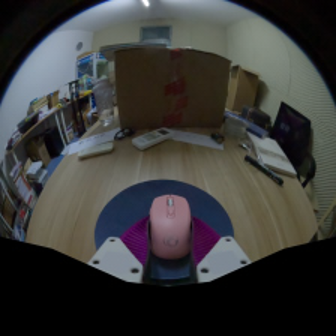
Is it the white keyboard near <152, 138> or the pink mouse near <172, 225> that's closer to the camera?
the pink mouse
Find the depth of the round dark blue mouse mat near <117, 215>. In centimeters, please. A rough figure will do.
20 centimetres
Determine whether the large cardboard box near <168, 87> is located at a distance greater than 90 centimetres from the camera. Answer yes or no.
no
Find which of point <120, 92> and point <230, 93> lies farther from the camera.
point <230, 93>
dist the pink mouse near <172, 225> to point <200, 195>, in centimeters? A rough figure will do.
12 centimetres
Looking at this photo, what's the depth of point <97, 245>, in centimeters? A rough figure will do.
15 centimetres
